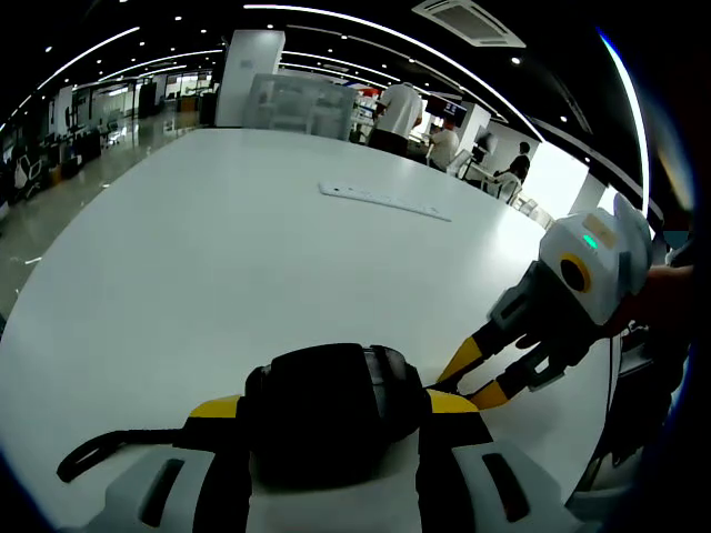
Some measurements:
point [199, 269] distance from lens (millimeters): 195
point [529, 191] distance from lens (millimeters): 3689
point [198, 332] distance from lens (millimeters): 153
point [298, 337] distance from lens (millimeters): 177
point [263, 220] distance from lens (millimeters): 277
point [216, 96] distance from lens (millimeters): 3708
